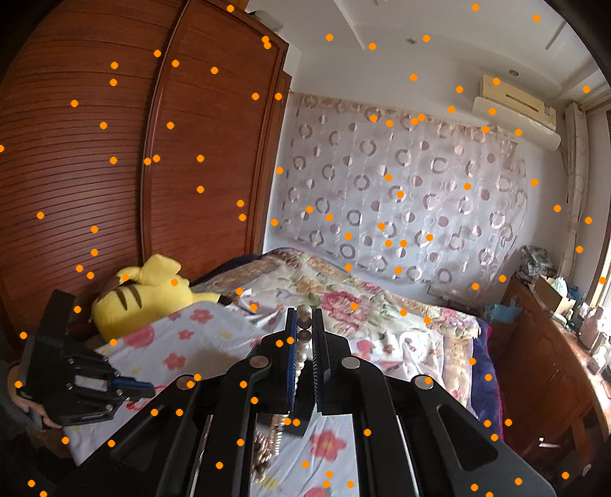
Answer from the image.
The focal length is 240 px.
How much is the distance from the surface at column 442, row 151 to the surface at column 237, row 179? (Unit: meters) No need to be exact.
1.6 m
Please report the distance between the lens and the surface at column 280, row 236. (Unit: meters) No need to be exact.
2.5 m
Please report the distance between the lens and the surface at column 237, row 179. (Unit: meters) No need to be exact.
1.2 m
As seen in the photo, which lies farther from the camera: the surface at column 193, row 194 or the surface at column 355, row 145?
the surface at column 355, row 145
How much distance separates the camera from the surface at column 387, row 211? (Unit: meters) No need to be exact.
1.9 m
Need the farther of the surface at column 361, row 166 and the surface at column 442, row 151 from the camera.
the surface at column 361, row 166
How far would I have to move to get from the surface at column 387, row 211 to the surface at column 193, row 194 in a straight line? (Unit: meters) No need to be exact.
1.6 m
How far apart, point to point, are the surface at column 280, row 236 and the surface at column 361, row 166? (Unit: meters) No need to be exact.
1.1 m
